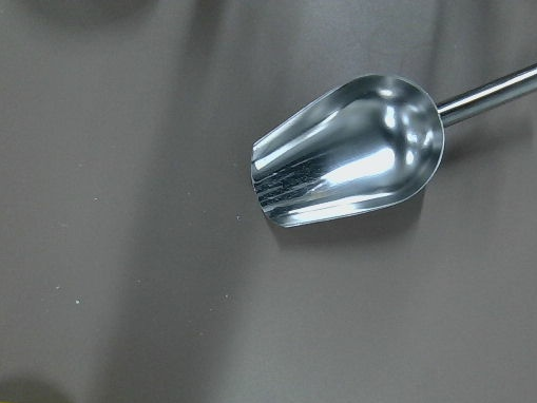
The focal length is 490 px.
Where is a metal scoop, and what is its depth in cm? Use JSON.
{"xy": [351, 150], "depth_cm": 36.4}
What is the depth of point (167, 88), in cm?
39.7
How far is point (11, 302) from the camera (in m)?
0.387
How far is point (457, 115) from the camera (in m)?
0.350
